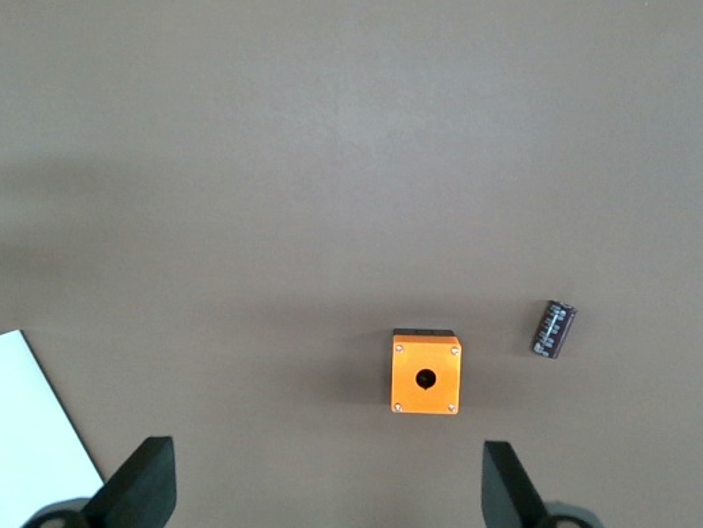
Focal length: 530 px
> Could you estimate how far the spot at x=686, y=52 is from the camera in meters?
0.554 metres.
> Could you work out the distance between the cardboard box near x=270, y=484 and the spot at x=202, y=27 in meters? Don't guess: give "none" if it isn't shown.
none
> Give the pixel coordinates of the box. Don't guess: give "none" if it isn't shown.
x=425, y=372
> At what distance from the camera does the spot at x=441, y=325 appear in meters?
0.610 metres.
